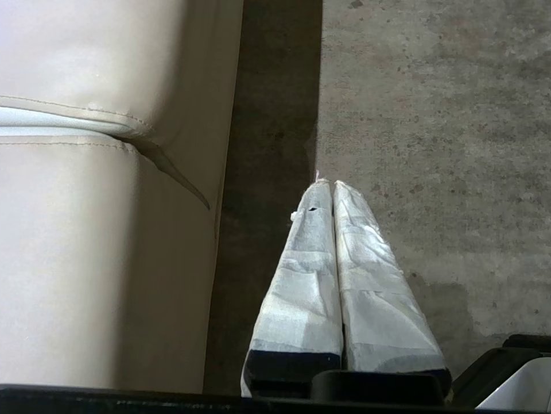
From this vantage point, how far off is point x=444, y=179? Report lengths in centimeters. 66.5
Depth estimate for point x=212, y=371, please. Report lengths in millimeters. 618
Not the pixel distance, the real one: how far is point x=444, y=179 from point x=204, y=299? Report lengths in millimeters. 478
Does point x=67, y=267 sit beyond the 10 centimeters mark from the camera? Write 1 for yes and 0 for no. 1
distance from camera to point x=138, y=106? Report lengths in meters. 0.271
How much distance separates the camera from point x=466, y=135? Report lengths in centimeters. 68.1
